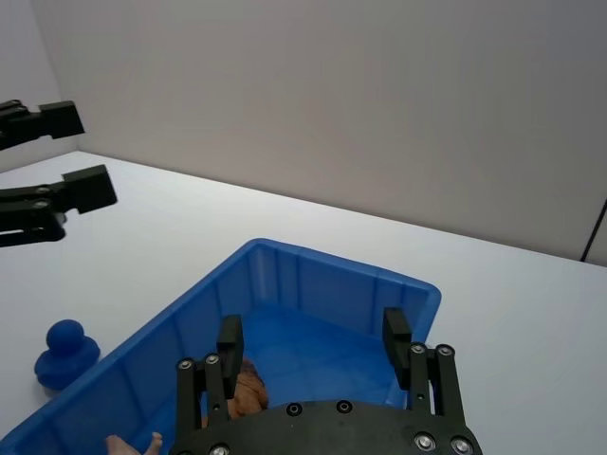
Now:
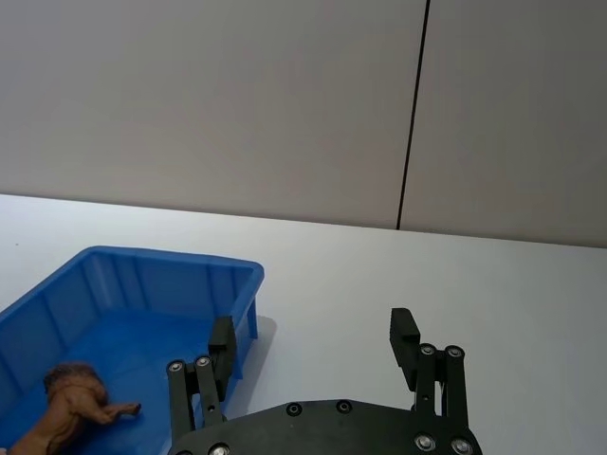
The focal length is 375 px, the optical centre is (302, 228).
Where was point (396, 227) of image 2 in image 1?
[581, 258]
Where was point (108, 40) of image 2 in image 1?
[286, 29]
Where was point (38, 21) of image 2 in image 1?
[226, 12]
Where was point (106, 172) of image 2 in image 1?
[261, 159]
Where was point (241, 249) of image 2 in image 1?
[392, 258]
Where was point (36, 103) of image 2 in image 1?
[210, 90]
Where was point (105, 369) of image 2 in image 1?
[260, 365]
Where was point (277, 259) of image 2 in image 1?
[434, 276]
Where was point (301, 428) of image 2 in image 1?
on the gripper
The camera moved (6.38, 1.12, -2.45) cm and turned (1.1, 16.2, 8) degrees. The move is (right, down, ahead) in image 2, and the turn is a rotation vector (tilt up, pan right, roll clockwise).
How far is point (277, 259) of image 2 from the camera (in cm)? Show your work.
In image 1: (434, 276)
Lens distortion: small
Without the rotation = (434, 276) rotated by (-1.1, -16.2, -8) degrees = (329, 270)
Disparity in x = 329 - 277 = 52 px
Pixels from centre = 329 - 302 = 27 px
Depth = (focal length · move right - pixels from centre · move ahead) / disparity = (375 · 6.38 - 27 · (-2.45)) / 52 = (2392.5 - (-66.15)) / 52 = 2458.65 / 52 = 47.3 cm
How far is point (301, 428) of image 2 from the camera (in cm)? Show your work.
In image 1: it moves with the camera, so can't triangulate
Depth by eye ≈ 10.7 cm
